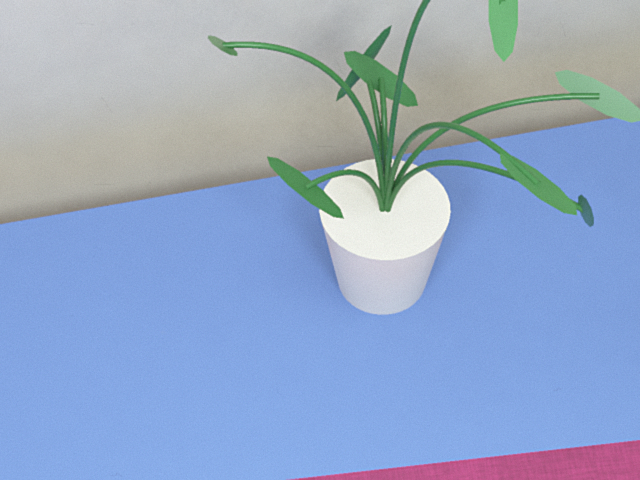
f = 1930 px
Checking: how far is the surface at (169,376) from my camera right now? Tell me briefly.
Close to 1.27 metres.

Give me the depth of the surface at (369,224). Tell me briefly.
Close to 1.25 metres.

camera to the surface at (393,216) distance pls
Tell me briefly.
Close to 1.25 metres.

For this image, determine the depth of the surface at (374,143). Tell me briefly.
Roughly 1.20 metres from the viewpoint.

